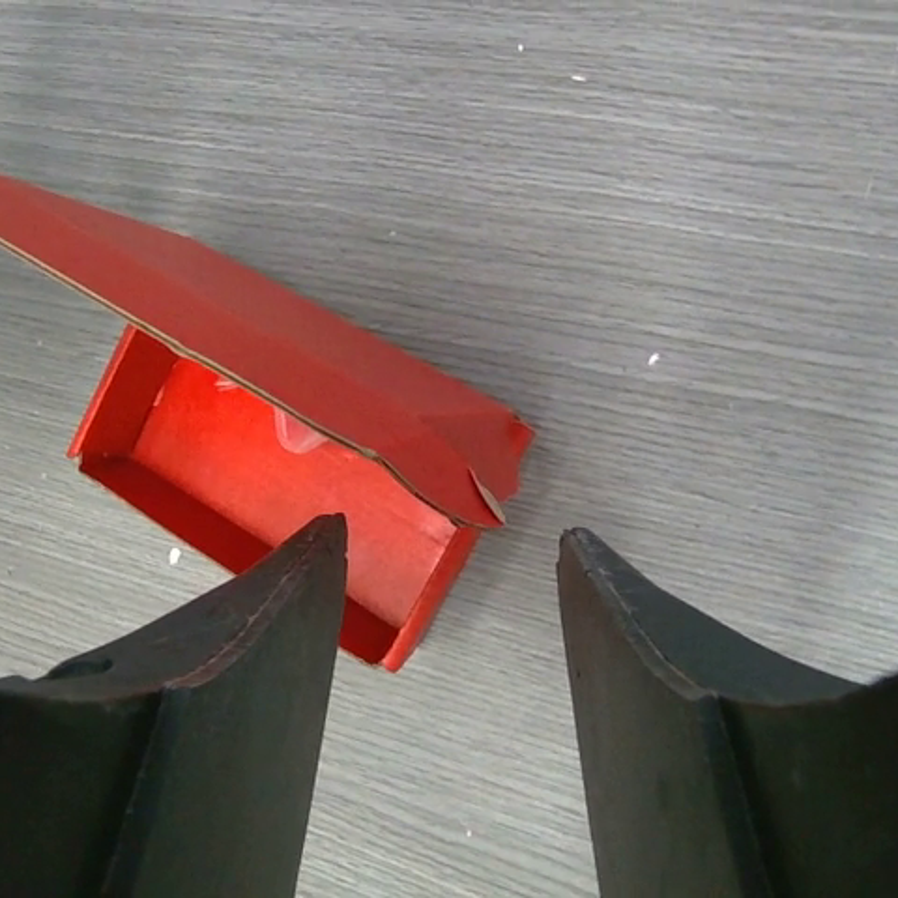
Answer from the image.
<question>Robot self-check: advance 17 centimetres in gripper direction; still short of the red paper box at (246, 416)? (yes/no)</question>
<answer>no</answer>
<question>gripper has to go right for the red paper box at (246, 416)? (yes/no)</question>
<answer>no</answer>
